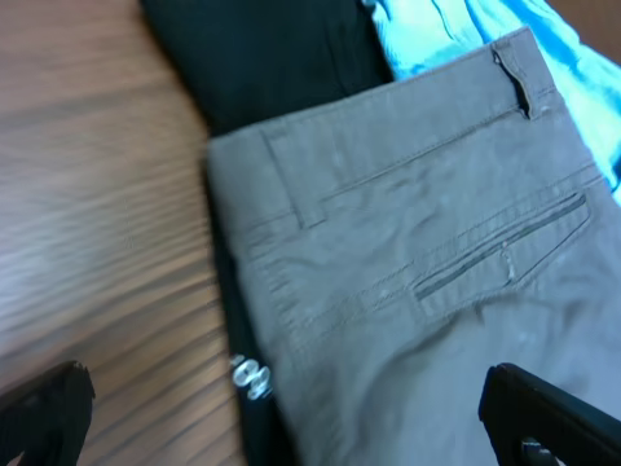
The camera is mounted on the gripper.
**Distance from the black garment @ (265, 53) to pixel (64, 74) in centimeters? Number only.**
9

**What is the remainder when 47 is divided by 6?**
The remainder is 5

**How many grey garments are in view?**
There is one grey garment.

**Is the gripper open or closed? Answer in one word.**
Open

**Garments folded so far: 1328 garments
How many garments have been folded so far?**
1328 garments have been folded so far.

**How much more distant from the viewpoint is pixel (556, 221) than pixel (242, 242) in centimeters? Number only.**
6

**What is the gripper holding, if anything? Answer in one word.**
Nothing

